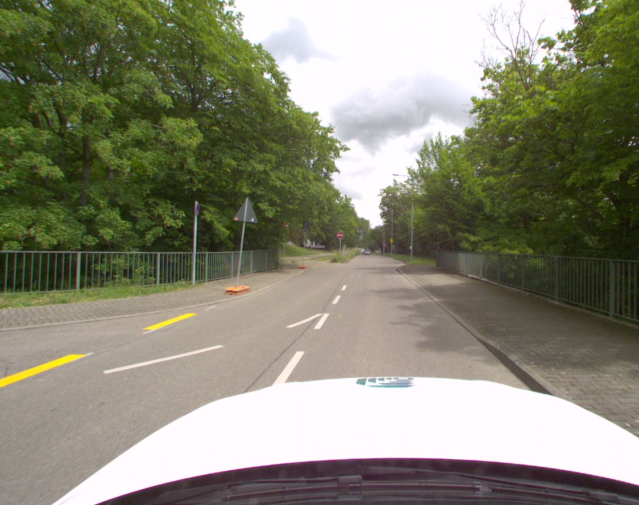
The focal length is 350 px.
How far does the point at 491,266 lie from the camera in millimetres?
12527

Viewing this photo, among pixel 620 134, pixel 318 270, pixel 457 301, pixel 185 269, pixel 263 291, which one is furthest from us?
pixel 318 270

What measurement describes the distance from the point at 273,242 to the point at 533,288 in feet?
48.1

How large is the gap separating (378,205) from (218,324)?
61.1 m

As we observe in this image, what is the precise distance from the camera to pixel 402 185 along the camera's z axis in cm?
6351

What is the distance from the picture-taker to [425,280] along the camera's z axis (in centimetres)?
1511

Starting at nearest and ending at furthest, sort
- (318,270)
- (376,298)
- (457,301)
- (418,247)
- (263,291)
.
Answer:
(457,301) < (376,298) < (263,291) < (318,270) < (418,247)

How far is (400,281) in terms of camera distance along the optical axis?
1523 centimetres

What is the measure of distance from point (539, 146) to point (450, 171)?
37.1 feet

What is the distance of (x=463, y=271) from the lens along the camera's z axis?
643 inches

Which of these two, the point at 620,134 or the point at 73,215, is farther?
the point at 73,215

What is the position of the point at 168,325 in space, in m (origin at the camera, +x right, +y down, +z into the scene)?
(-2.78, 1.36, 7.35)

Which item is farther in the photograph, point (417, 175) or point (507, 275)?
point (417, 175)

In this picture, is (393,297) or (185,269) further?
(185,269)

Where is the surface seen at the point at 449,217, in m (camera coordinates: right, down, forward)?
(8.06, -2.09, 20.80)

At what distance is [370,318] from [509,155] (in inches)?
194

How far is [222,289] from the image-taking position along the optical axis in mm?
12252

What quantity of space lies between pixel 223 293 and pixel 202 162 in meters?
6.18

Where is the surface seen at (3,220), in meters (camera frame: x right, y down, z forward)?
(-7.81, -0.83, 10.47)

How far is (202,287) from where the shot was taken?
12.4 m

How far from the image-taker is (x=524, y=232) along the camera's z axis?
16.9 m

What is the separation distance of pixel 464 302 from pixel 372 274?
1017cm

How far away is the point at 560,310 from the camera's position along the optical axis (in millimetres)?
6901
